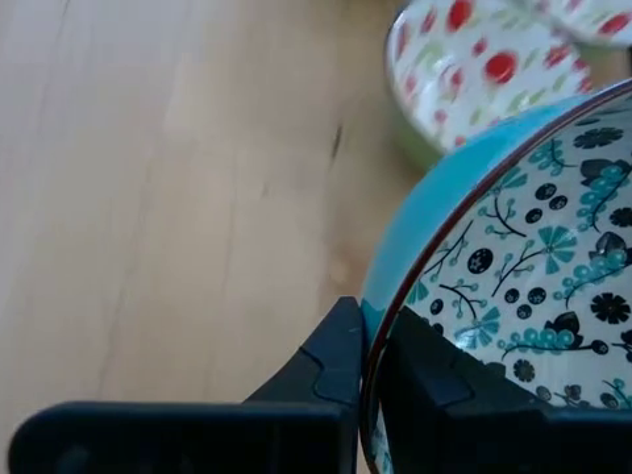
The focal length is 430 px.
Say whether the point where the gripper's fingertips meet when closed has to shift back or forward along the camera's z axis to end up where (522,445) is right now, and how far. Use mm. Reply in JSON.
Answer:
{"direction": "back", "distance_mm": 75}

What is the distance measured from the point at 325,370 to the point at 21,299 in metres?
0.176

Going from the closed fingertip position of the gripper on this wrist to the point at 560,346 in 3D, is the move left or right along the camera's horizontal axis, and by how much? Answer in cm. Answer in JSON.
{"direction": "right", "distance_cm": 7.6}

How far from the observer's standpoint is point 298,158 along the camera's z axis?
0.790ft

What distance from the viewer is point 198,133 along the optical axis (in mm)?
231

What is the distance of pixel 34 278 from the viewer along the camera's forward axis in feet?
0.617

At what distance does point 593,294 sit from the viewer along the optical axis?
144 millimetres

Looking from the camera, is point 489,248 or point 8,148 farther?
point 8,148

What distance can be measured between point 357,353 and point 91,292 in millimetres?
162

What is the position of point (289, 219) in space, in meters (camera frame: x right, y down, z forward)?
(-0.014, -0.009, 0.228)

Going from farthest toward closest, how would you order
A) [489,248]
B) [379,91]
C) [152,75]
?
[379,91] > [152,75] > [489,248]

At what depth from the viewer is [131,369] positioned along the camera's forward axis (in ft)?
0.610

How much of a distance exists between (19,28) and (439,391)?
0.274 m

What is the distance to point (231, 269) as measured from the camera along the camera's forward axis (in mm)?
211

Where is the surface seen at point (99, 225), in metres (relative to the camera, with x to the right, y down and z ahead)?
(-0.104, -0.005, 0.202)

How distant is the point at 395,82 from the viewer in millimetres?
223

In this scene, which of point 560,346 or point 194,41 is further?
point 194,41

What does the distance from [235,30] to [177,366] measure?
19.6 centimetres

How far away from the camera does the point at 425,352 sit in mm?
72

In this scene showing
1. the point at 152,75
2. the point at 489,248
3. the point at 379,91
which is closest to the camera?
the point at 489,248

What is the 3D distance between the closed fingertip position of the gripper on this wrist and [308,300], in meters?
0.109

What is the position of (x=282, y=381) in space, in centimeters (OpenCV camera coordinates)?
(-0.5, 2.1, 6.3)

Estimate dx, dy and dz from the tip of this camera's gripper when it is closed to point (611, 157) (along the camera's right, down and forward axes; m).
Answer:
(0.078, -0.044, 0.016)

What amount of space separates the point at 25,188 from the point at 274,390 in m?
0.197

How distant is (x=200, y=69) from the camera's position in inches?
9.61

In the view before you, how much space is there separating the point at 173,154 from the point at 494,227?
0.163 metres

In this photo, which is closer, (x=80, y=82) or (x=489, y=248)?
(x=489, y=248)
